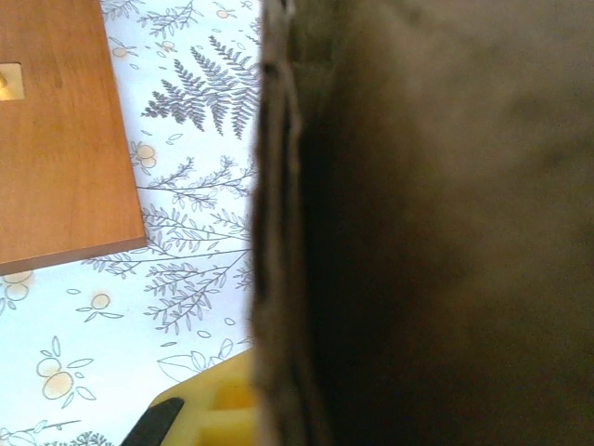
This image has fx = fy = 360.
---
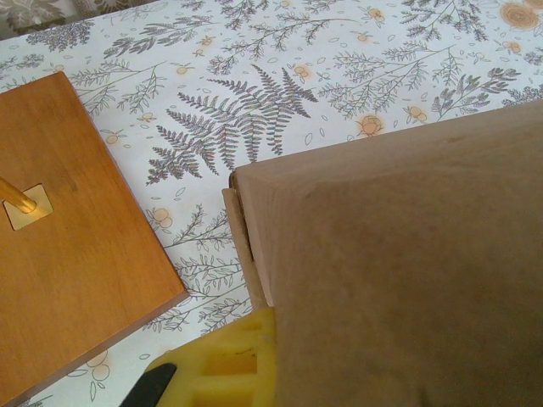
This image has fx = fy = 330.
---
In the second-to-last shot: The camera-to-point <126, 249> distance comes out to 20.2 cm.
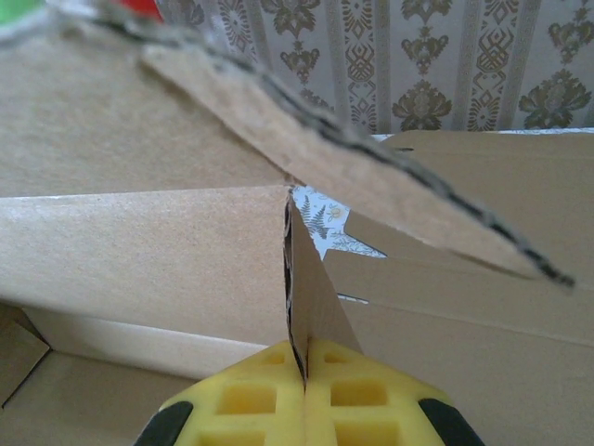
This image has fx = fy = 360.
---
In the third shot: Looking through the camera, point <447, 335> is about 25.3 cm away.
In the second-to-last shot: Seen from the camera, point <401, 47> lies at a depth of 32.1 cm.
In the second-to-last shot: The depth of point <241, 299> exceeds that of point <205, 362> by 14.7 cm.
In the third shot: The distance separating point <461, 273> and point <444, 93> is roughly 23.7 cm.
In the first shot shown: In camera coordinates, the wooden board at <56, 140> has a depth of 19.7 cm.
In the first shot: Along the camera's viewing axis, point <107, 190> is 19.6 cm out.
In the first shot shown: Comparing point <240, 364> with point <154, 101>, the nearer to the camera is point <240, 364>.
